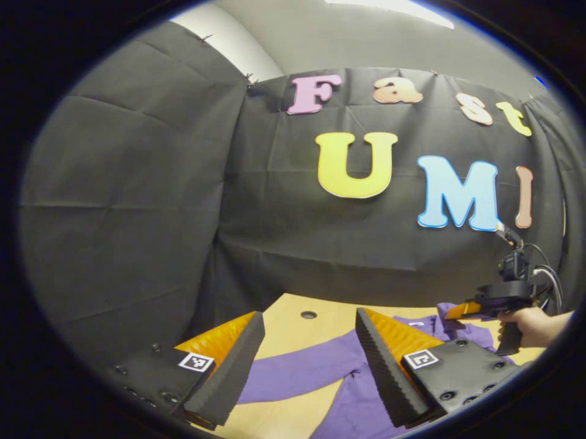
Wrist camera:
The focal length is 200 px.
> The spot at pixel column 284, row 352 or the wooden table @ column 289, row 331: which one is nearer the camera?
spot at pixel column 284, row 352
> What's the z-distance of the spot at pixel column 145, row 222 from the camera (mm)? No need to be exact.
629
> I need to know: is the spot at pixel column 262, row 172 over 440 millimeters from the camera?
yes
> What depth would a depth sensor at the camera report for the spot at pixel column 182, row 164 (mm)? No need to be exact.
788
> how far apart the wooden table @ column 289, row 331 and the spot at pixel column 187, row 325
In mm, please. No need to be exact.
654
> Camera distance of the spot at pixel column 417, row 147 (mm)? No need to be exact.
671
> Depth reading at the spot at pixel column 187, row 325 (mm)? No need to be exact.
769
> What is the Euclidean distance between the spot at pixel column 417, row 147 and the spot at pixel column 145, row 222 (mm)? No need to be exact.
1197
